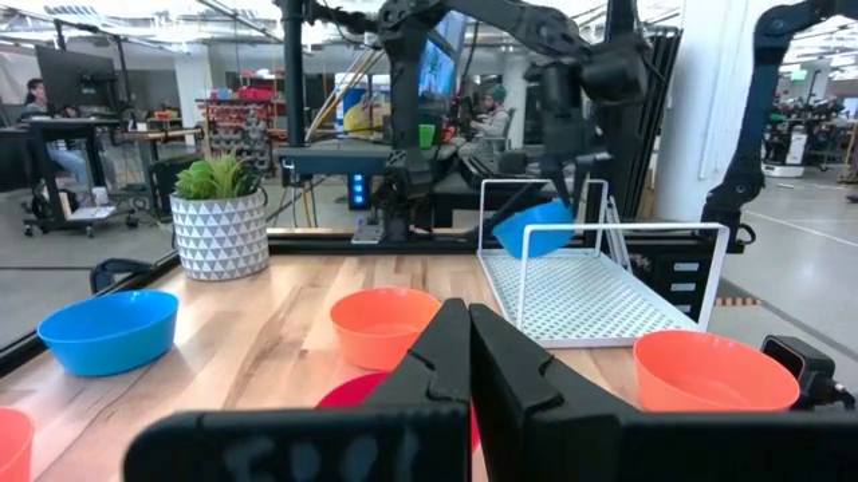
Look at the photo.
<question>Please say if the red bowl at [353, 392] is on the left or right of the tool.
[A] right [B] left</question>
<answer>[B]</answer>
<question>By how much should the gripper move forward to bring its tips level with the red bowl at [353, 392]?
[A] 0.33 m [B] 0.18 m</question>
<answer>[B]</answer>
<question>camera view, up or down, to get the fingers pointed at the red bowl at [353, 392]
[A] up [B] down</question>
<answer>[B]</answer>
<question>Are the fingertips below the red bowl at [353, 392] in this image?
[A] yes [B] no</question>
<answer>[B]</answer>
